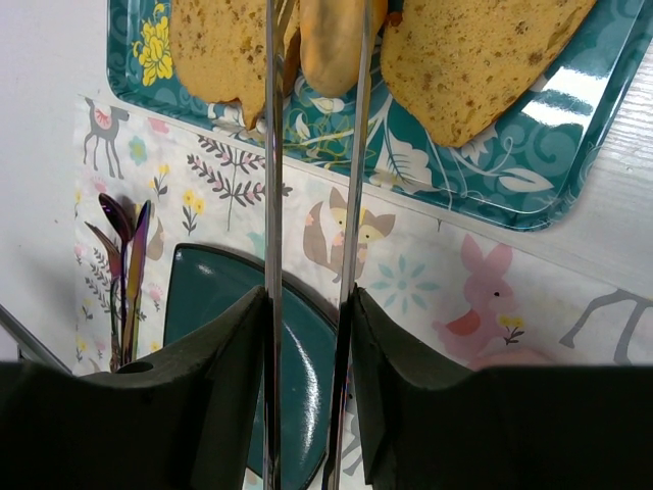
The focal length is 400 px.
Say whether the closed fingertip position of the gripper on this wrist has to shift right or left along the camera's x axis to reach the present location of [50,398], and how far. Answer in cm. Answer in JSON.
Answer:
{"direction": "left", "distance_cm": 1.9}

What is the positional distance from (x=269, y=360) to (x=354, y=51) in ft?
0.498

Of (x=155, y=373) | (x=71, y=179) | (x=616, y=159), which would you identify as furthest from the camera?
(x=71, y=179)

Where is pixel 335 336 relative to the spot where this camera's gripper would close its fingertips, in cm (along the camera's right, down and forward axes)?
(1.2, 4.0, 11.8)

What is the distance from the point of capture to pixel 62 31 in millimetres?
395

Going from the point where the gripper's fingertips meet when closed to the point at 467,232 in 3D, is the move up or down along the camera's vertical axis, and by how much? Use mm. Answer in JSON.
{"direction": "up", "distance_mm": 27}

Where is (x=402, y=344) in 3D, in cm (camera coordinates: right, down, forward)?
(1.7, 2.1, 9.2)

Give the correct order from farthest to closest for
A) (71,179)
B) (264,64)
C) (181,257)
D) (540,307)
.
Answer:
1. (71,179)
2. (181,257)
3. (264,64)
4. (540,307)

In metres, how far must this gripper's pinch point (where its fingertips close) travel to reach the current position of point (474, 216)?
0.113

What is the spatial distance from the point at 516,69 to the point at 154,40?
0.943 feet

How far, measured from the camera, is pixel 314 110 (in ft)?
0.865

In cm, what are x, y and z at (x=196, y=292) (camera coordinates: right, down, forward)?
(-11.0, 3.5, 33.6)

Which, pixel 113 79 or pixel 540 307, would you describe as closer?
pixel 540 307

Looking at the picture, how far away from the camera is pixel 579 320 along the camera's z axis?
210 millimetres

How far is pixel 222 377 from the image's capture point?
0.272 ft

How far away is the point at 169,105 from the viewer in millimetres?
330

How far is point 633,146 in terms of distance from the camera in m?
0.185

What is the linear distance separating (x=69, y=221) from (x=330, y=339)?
37.0 cm

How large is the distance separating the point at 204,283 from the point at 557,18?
11.15 inches

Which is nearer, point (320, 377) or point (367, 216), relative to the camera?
point (367, 216)

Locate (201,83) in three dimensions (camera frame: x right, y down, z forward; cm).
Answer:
(-8.7, -11.7, 27.7)

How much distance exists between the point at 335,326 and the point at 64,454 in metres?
0.234

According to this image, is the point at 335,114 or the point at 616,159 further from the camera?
the point at 335,114

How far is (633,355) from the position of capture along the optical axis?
201 millimetres

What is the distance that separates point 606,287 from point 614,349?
0.033m

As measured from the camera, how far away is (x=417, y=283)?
0.253 metres

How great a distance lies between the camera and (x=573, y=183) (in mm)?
188
